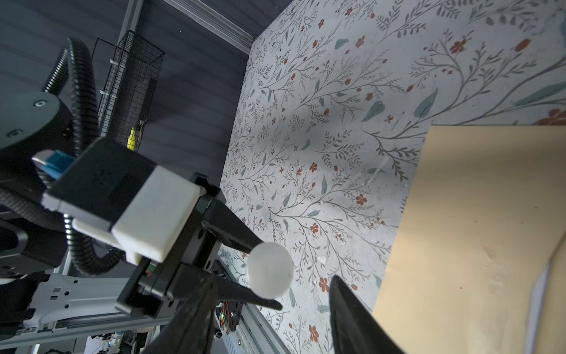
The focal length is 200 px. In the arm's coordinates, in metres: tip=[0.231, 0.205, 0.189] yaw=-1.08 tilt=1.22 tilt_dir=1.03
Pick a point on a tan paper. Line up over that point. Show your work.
Tan paper: pixel (482, 229)
Going straight down, the gripper lands at: (284, 285)
Offset right in the picture ≈ 0.055 m
Offset up in the picture ≈ 0.035 m
Picture right, in the arm's axes = (cos(yaw), sin(yaw)) = (cos(-1.08), sin(-1.08)) = (0.471, -0.882)
Picture up, in the arm's axes = (-sin(yaw), cos(yaw)) = (0.882, 0.471)
Move = offset right * picture right + offset up * picture up = 0.055 * (0.471, -0.882) + 0.035 * (0.882, 0.471) = (0.057, -0.032) m
Goal = tip + move = (0.231, 0.205) + (0.057, -0.032) = (0.288, 0.173) m
Distance to move = sqrt(0.057^2 + (-0.032)^2) = 0.065 m
Lined up before the move (within 0.02 m)? 0.065 >= 0.02, so no
